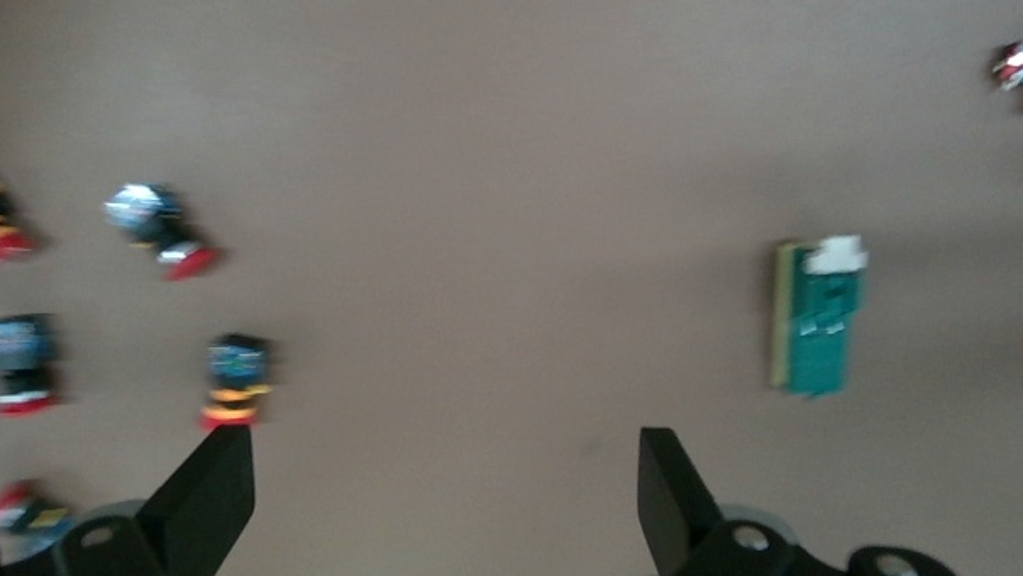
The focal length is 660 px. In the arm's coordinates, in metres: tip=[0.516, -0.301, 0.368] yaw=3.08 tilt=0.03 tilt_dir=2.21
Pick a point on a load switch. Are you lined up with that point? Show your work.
Load switch: pixel (818, 319)
Where the gripper would land: (466, 242)
Offset right in the picture ≈ 0.277 m
Offset up in the picture ≈ -0.062 m
Picture right, in the arm's axes = (cos(yaw), sin(yaw)) = (cos(3.08), sin(3.08)) = (-0.998, 0.062)
Picture up, in the arm's axes = (-sin(yaw), cos(yaw)) = (-0.062, -0.998)
Move = offset right · picture right + offset up · picture up = 0.277 · (-0.998, 0.062) + (-0.062) · (-0.062, -0.998) = (-0.273, 0.079) m
Goal = tip + move = (0.516, -0.301) + (-0.273, 0.079) = (0.243, -0.222) m
Distance to move = √((-0.273)² + 0.079²) = 0.284 m
Lined up (within 0.02 m)? 0.284 ≥ 0.02, so no
